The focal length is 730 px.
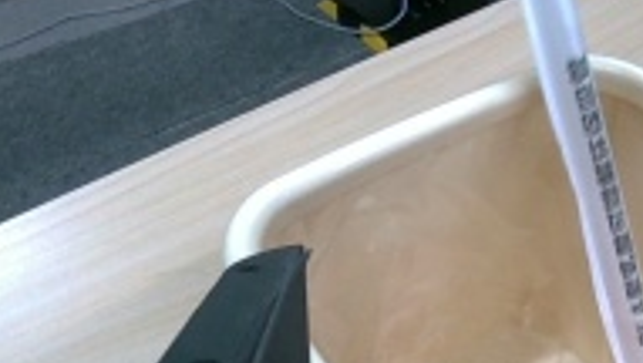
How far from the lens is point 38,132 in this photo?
1.431 m

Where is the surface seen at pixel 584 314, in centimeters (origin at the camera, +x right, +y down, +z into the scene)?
(11.2, 5.6, 29.5)

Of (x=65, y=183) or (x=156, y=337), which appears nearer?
(x=156, y=337)

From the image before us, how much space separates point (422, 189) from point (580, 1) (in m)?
0.384

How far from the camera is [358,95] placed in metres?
0.460

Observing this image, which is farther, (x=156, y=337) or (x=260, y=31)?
(x=260, y=31)

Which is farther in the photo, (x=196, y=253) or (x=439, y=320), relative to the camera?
(x=196, y=253)

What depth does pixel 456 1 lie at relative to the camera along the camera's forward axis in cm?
165.1

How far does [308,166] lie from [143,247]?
20.4 cm

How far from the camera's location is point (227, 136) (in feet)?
1.421

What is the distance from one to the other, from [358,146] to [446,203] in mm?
48

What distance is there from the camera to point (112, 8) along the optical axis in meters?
1.728

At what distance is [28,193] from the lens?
131.8cm

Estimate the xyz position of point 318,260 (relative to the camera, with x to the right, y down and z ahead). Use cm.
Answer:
(0.0, 2.3, 21.0)

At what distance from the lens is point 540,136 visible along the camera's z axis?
0.794ft

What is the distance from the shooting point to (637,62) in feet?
1.599

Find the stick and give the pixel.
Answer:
[577, 102]

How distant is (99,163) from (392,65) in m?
0.990
